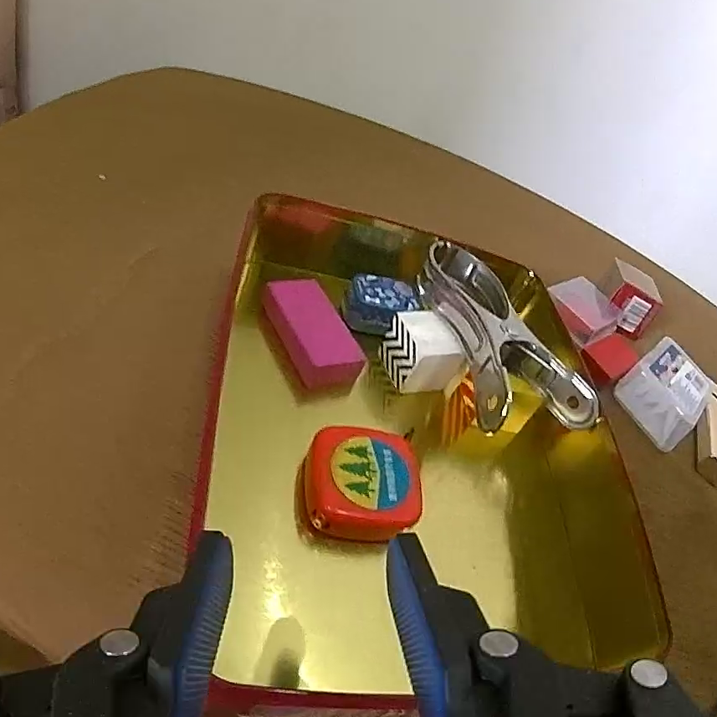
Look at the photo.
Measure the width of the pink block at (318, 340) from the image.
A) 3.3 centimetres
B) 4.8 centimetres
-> A
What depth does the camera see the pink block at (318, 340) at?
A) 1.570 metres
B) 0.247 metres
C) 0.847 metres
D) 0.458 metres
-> B
